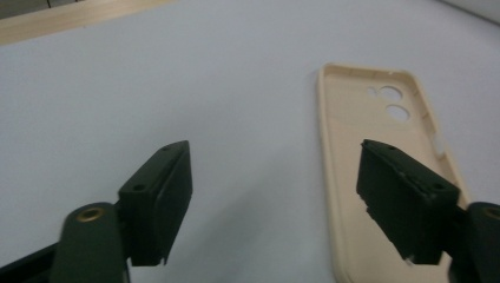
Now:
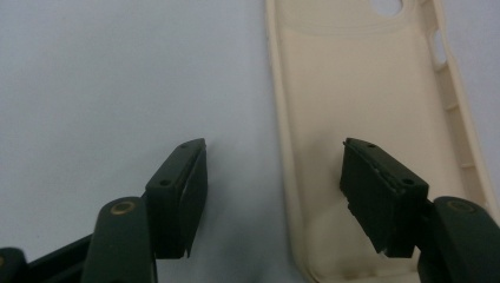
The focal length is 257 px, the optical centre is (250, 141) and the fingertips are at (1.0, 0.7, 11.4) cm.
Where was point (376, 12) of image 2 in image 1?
[392, 117]
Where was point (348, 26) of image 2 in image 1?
[373, 123]
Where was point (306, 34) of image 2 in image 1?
[345, 123]
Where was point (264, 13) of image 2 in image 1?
[317, 107]
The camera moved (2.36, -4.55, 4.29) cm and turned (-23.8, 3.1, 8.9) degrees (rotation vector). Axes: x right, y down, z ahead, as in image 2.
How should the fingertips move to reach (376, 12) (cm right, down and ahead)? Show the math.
Match in image 1: (392, 117)
Lens distortion: small
Without the rotation = (392, 117) rotated by (23.8, -3.1, -8.9) degrees = (380, -24)
Disparity in y = -24 - 12 = -36 px
Pixels from centre = -24 - 141 = -165 px
Depth = (focal length * move down - pixels from centre * move ahead) / disparity = (257 * (-4.55) - (-165) * 4.29) / (-36) = (-1169.35 - (-707.85)) / (-36) = -461.5 / (-36) = 12.8 cm
Right of the camera = (x - centre x) * depth / focal length = (376 - 250) * 12.8 / 257 = 6.3 cm
Down from the camera = (y - centre y) * depth / focal length = (12 - 141) * 12.8 / 257 = -6.4 cm
Offset = (right, down, depth) - fingertips = (6.3, -6.4, 12.8) - (1.0, 0.7, 11.4) = (5.3, -7.1, 1.4) cm
Would the fingertips close on that exact spot? no
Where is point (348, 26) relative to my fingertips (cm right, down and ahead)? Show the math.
Match in image 1: (373, 123)
Lens distortion: small
Without the rotation = (373, 123) rotated by (23.8, -3.1, -8.9) degrees = (359, -13)
Disparity in y = -13 - 26 = -39 px
Pixels from centre = -13 - 141 = -154 px
Depth = (focal length * move down - pixels from centre * move ahead) / disparity = (257 * (-4.55) - (-154) * 4.29) / (-39) = (-1169.35 - (-660.66)) / (-39) = -508.69 / (-39) = 13.0 cm
Right of the camera = (x - centre x) * depth / focal length = (348 - 250) * 13.0 / 257 = 5.0 cm
Down from the camera = (y - centre y) * depth / focal length = (26 - 141) * 13.0 / 257 = -5.8 cm
Offset = (right, down, depth) - fingertips = (5.0, -5.8, 13.0) - (1.0, 0.7, 11.4) = (4.0, -6.5, 1.6) cm
Would the fingertips close on that exact spot? no
